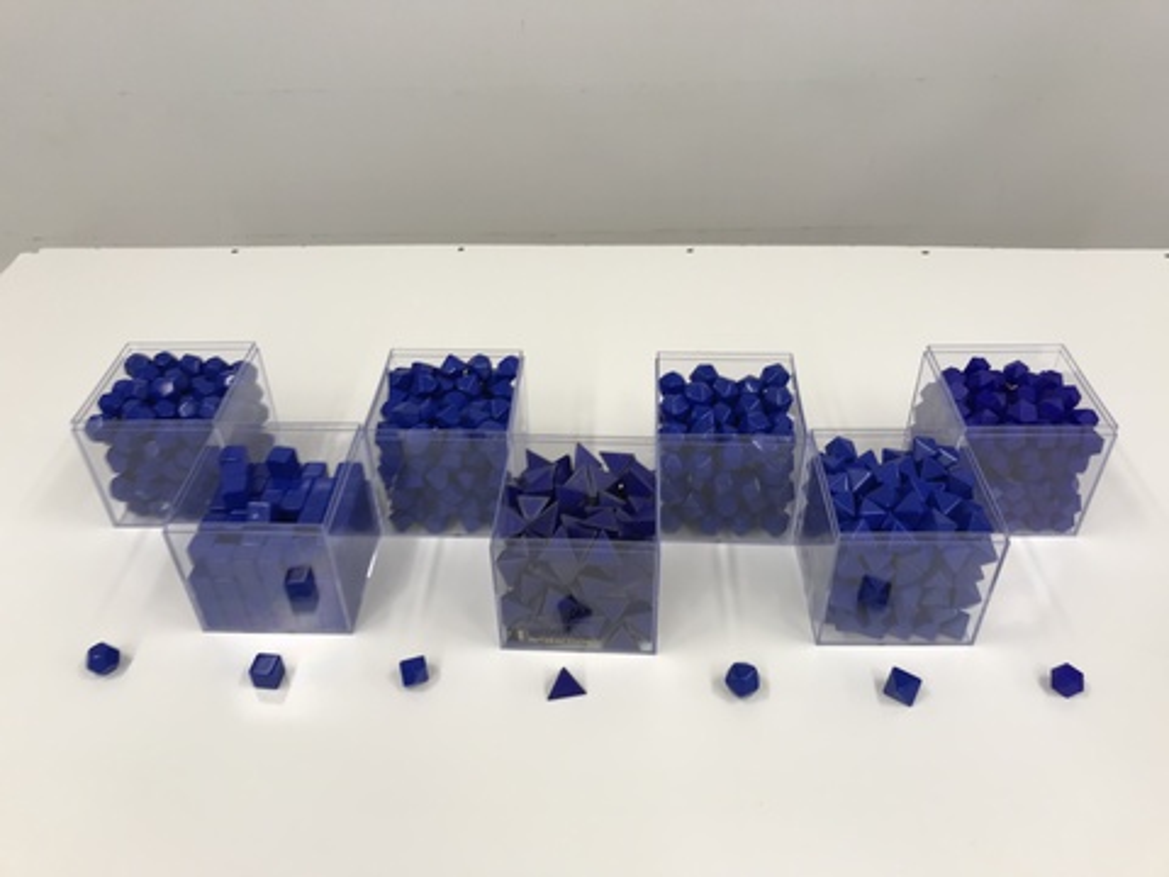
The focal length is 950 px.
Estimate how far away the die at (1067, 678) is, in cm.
59.2
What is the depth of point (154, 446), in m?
0.690
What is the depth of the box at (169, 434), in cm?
74.1
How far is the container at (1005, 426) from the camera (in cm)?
71.9
